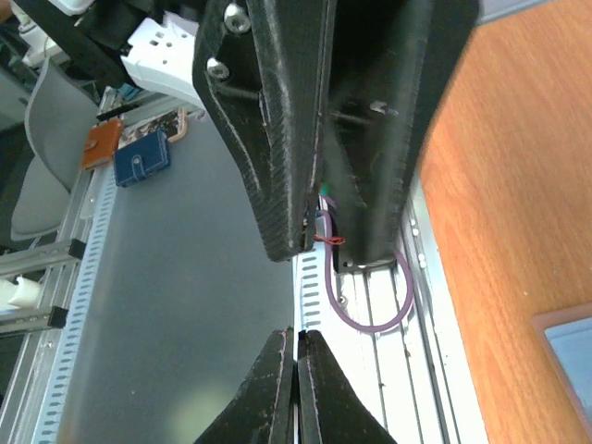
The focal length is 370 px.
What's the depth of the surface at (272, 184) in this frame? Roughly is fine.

93 mm.

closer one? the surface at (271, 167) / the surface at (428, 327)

The surface at (271, 167).

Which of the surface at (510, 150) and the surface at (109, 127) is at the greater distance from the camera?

The surface at (109, 127).

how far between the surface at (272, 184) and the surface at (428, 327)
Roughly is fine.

323 mm.

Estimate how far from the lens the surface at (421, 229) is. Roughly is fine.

408 mm.

